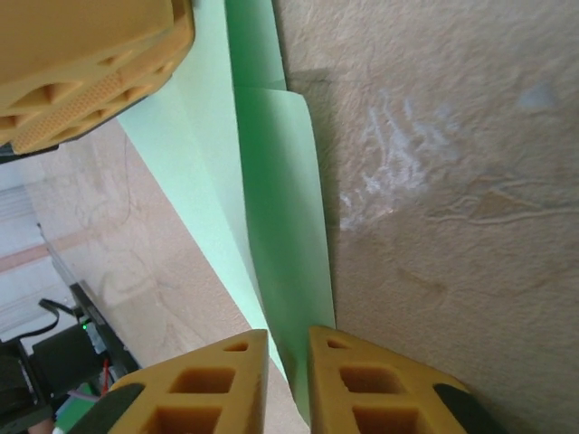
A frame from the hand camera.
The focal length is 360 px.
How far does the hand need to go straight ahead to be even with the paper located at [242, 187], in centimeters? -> 1.2 centimeters more.
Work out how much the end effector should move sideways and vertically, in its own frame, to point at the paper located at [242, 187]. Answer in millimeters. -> Move the gripper 12 millimeters left and 39 millimeters up.
